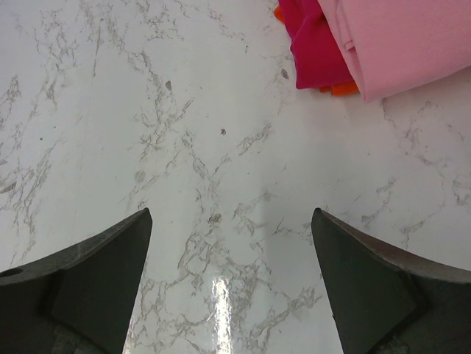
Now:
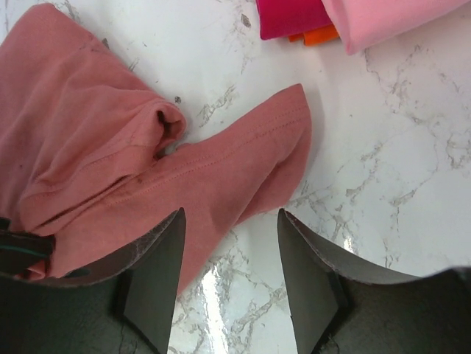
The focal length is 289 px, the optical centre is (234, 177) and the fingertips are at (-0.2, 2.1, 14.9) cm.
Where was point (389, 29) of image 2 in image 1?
[397, 86]
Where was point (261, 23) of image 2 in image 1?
[297, 75]
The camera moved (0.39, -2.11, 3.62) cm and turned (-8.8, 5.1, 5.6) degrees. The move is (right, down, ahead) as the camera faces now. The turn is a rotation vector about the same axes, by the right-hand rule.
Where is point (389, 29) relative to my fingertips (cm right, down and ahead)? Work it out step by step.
Match in image 1: (397, 86)
Lens distortion: small
Without the rotation = (397, 86) rotated by (8.8, -5.1, -5.6) degrees = (362, 25)
Parallax in x = 362 - 389 = -27 px
Pixels from centre = 362 - 234 = 128 px
Depth = (focal length * move right - pixels from centre * move ahead) / parallax = (289 * 0.39 - 128 * 3.62) / (-27) = (112.71 - 463.36) / (-27) = -350.65 / (-27) = 13.0 cm
Right of the camera = (x - centre x) * depth / focal length = (389 - 234) * 13.0 / 289 = 7.0 cm
Down from the camera = (y - centre y) * depth / focal length = (29 - 177) * 13.0 / 289 = -6.7 cm
Offset = (right, down, depth) - fingertips = (7.0, -6.7, 13.0) - (-0.2, 2.1, 14.9) = (7.2, -8.8, -1.9) cm
Between the fingers? no
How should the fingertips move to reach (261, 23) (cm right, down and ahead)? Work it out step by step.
Match in image 1: (297, 75)
Lens distortion: small
Without the rotation = (297, 75) rotated by (8.8, -5.1, -5.6) degrees = (261, 19)
Parallax in y = 19 - 23 = -4 px, too small to triangulate
Depth ~ 17.4 cm
Right of the camera = (x - centre x) * depth / focal length = (261 - 234) * 17.4 / 289 = 1.6 cm
Down from the camera = (y - centre y) * depth / focal length = (23 - 177) * 17.4 / 289 = -9.3 cm
Offset = (right, down, depth) - fingertips = (1.6, -9.3, 17.4) - (-0.2, 2.1, 14.9) = (1.8, -11.4, 2.5) cm
Between the fingers? no
